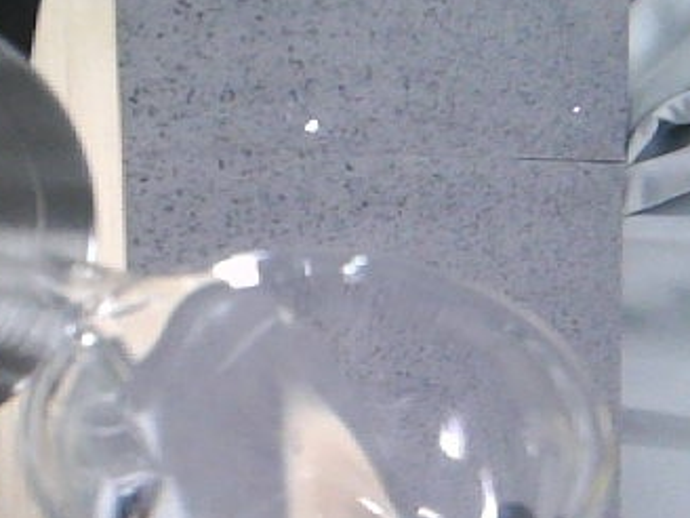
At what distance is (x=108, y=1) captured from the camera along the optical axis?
0.30m

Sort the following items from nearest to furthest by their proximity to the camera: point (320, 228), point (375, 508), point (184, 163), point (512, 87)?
point (375, 508), point (184, 163), point (320, 228), point (512, 87)

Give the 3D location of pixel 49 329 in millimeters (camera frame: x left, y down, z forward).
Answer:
(36, 9, 125)

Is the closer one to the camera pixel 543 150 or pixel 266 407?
pixel 266 407

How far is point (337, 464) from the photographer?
10.6cm

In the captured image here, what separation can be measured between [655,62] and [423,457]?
1.413 feet

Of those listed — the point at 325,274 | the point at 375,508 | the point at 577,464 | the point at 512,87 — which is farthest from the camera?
the point at 512,87

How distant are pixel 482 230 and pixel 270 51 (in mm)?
143

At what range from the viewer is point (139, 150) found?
32.8 cm

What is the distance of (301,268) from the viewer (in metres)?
0.34

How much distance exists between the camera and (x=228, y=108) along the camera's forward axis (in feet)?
1.16

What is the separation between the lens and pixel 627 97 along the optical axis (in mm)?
549

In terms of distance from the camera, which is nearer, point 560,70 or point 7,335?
point 7,335

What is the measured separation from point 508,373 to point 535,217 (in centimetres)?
27.3

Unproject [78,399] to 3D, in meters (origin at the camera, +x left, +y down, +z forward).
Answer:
(0.025, 0.013, 0.095)

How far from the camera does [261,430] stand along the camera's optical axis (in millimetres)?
106

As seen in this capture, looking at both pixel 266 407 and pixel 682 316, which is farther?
pixel 682 316

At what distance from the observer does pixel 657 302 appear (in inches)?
21.51

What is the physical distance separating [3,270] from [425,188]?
1.043 ft

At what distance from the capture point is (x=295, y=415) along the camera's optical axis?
0.356 feet

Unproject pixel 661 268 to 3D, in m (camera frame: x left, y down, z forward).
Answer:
(-0.163, 0.005, 0.537)

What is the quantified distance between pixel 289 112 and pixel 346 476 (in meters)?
0.28

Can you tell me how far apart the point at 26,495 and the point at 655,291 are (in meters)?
0.37
